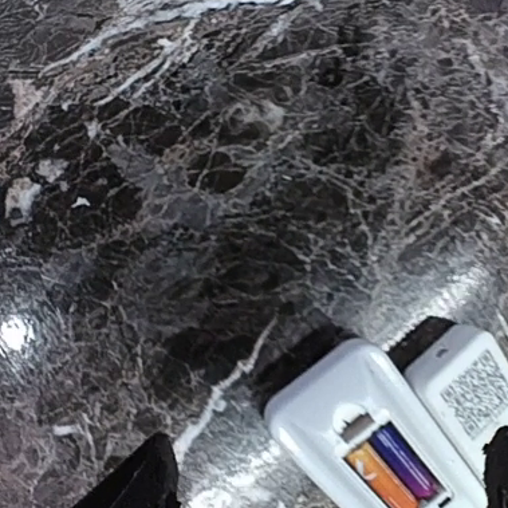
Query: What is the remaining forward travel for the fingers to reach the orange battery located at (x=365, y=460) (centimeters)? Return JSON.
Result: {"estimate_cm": 3.5}
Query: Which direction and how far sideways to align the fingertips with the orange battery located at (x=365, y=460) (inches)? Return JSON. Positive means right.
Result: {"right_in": 0.5}
